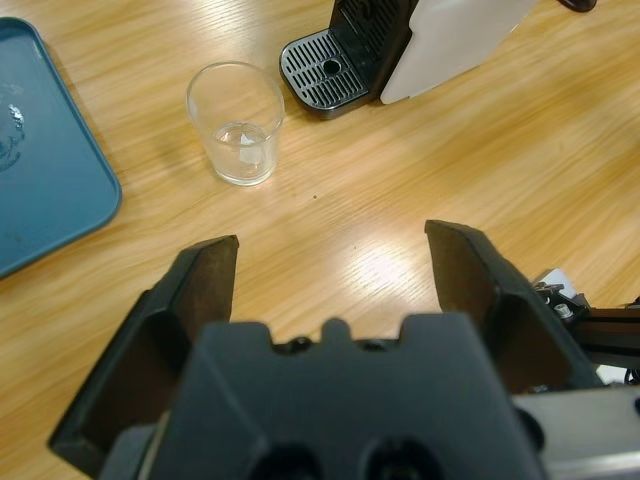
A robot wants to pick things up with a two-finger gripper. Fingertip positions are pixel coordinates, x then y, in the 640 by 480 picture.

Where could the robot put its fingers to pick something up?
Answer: [[181, 118], [290, 115]]

